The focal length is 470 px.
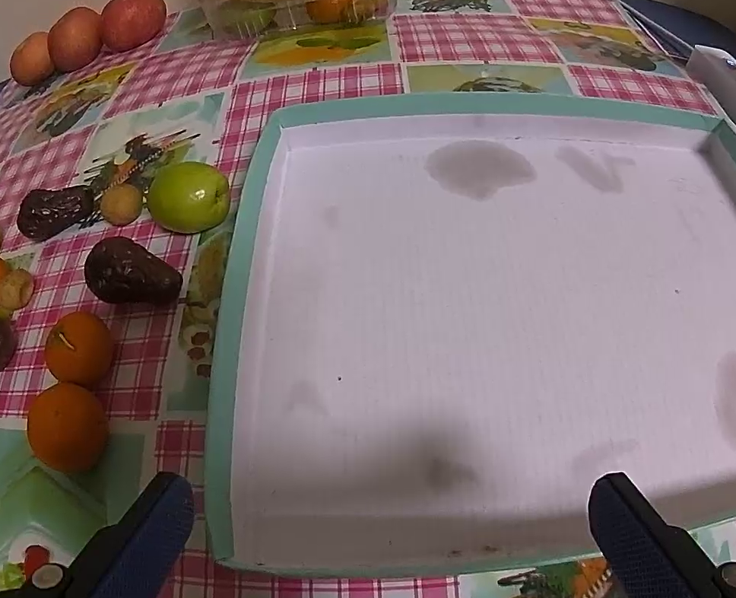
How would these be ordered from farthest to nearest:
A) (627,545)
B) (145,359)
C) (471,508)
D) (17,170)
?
(17,170) > (145,359) > (471,508) > (627,545)

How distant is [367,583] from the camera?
0.473 feet

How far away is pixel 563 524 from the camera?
0.147 meters

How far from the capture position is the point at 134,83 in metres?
0.357

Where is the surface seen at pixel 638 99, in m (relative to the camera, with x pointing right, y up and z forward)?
(0.194, 0.152, 0.278)

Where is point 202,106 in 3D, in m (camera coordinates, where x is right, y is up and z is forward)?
(-0.123, 0.145, 0.312)

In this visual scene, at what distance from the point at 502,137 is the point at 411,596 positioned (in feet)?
0.807

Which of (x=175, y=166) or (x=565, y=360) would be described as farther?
(x=175, y=166)

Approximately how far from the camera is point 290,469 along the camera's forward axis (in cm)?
16.9

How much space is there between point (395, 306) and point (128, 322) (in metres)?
0.137

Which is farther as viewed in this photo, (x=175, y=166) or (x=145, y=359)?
(x=175, y=166)

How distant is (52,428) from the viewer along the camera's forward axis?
6.16 inches

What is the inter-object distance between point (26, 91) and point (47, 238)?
35.3cm

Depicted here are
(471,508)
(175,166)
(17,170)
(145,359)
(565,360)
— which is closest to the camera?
(471,508)

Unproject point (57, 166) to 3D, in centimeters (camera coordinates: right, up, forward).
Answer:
(-25.3, 11.4, 30.9)

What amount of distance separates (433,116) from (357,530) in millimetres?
220

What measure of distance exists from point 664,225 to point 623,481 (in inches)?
7.47

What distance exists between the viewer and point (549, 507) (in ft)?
0.496

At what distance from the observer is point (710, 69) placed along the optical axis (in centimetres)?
29.1

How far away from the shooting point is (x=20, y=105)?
0.407 meters

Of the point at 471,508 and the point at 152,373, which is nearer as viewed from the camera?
the point at 471,508

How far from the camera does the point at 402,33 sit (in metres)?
0.346

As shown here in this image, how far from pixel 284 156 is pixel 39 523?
237 millimetres
